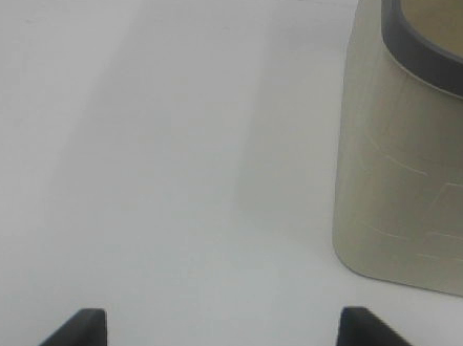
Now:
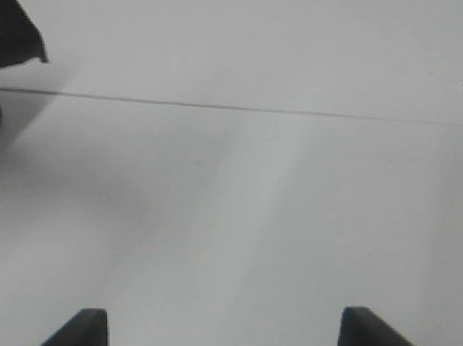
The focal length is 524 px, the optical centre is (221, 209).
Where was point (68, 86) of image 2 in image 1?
out of view
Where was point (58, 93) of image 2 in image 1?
out of view
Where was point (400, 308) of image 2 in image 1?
[227, 156]
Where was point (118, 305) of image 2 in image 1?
out of view
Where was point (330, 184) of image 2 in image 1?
[164, 51]
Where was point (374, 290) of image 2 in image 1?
[204, 143]
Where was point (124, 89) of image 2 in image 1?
out of view
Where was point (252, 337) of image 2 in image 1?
[87, 188]
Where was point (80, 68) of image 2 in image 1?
out of view
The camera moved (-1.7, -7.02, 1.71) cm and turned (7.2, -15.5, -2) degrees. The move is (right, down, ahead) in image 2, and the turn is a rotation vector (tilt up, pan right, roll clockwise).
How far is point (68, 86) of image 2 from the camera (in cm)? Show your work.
In image 1: out of view, so can't triangulate
Depth by eye ~ 77.9 cm
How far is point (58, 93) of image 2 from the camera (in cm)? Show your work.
In image 1: out of view, so can't triangulate
Depth by eye ~ 77.2 cm
